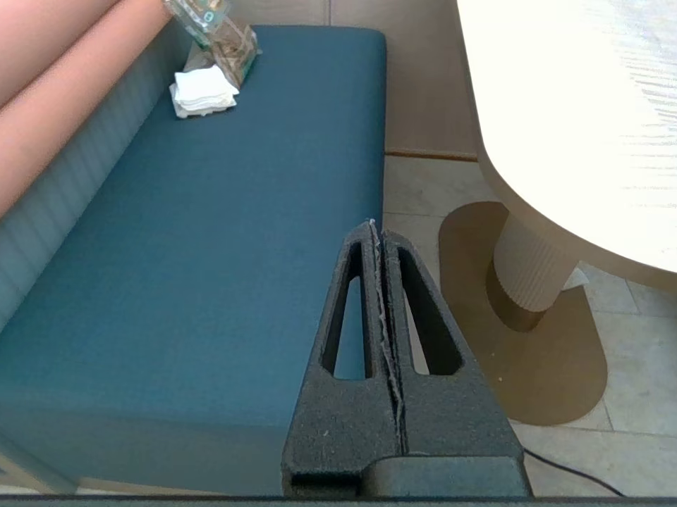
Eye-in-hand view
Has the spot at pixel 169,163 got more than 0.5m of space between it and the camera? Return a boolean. true
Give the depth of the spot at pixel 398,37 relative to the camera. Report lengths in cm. 146.1cm
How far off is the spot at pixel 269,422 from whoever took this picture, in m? 0.555m
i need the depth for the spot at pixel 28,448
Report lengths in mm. 717mm
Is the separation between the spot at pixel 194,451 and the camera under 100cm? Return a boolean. true
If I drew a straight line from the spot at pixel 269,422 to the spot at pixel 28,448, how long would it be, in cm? 45.7cm
